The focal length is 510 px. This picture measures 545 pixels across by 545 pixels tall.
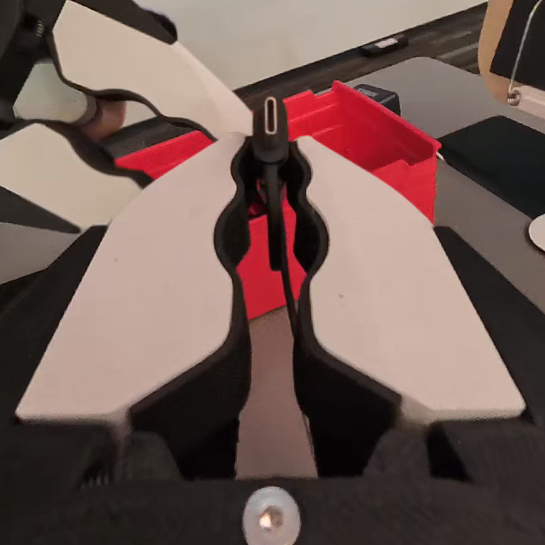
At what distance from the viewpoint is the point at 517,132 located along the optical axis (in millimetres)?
562

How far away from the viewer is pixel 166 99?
0.167 meters

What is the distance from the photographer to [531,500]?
0.203 ft

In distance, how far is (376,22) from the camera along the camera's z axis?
2954 mm

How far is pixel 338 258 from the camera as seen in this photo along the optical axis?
90mm

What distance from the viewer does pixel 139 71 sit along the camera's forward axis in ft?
0.541

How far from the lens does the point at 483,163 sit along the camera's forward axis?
536 millimetres
